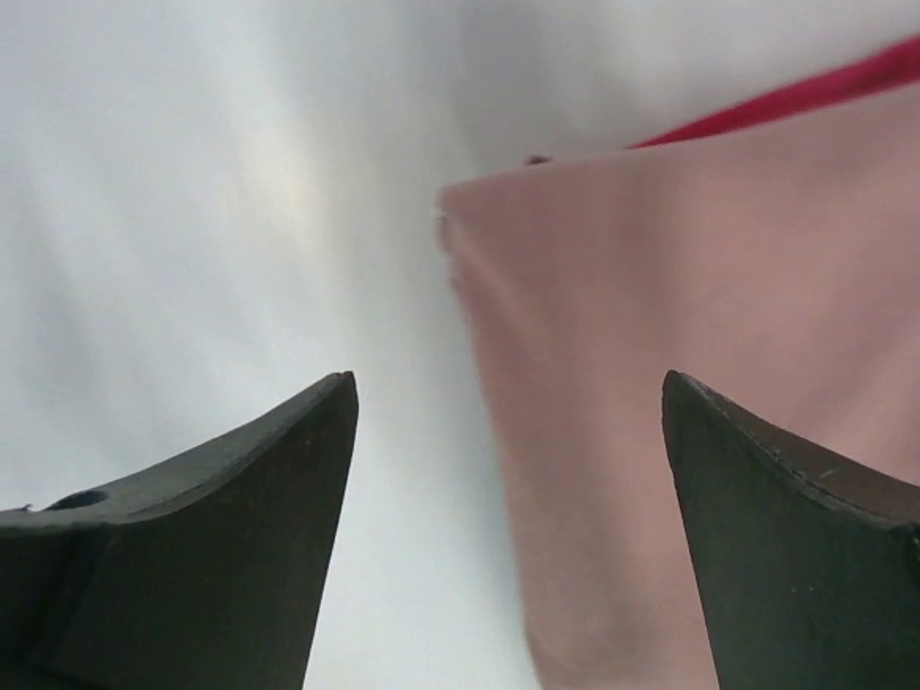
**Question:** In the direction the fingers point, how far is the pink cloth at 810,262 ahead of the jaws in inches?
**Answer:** 3.3in along the approach axis.

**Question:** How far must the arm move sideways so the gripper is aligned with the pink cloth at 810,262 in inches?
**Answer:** For the pink cloth at 810,262: 4.7in to the right.

